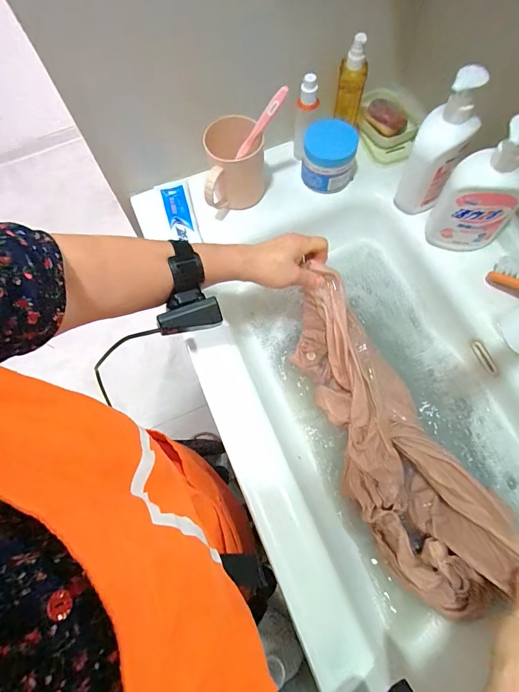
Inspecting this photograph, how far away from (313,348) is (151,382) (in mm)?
894

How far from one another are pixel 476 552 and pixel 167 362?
1075 mm

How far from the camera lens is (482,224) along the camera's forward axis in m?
0.513

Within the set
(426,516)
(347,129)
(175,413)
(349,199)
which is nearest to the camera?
(426,516)

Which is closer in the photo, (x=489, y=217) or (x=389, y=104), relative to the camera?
(x=489, y=217)

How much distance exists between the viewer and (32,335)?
0.941 ft

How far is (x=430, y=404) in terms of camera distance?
58.1cm

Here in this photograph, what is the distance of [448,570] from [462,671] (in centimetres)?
12.1

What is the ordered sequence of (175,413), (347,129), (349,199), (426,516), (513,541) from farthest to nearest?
1. (175,413)
2. (349,199)
3. (347,129)
4. (426,516)
5. (513,541)

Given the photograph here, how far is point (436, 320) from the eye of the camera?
59.9cm

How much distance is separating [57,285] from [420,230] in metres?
0.526

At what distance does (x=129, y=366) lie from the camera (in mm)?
1342

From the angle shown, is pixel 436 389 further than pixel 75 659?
Yes

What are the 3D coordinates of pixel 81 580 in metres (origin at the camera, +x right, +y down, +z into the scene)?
(-0.090, 0.118, 0.193)

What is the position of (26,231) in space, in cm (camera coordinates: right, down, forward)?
(-18.3, -9.0, 30.1)

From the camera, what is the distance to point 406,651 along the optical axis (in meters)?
0.453

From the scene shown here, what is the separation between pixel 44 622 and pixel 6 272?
201 mm

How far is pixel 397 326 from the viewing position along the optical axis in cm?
62.7

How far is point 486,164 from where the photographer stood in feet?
1.481

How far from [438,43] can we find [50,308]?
0.632 metres

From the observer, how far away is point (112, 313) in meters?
0.396

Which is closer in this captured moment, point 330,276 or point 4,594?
point 4,594

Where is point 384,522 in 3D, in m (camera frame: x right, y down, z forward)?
(0.162, 0.229, 0.497)
